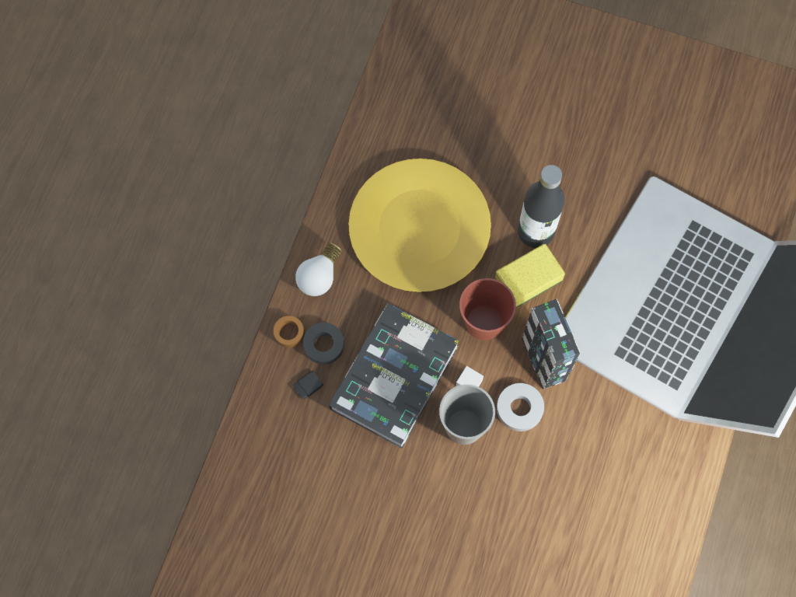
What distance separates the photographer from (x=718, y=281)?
6.138 feet

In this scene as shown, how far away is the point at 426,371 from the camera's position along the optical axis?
5.942ft

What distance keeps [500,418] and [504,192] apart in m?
0.379

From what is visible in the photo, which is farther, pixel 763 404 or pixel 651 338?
pixel 651 338

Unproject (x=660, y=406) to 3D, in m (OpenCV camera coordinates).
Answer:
(0.405, 0.166, 1.814)

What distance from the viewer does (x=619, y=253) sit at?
6.195ft

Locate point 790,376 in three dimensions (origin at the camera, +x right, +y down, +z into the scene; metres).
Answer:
(0.558, 0.111, 1.669)

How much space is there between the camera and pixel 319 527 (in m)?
1.779

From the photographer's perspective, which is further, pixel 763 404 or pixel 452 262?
pixel 452 262

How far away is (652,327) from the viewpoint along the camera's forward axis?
185.0 centimetres

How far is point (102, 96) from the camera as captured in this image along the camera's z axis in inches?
106.28

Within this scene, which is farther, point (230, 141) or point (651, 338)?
point (230, 141)

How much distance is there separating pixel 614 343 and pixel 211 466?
0.655m

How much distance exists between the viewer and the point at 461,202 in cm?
192.1

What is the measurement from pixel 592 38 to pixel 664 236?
0.379 m

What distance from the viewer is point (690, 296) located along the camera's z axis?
1.864 meters

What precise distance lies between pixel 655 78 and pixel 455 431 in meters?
0.698

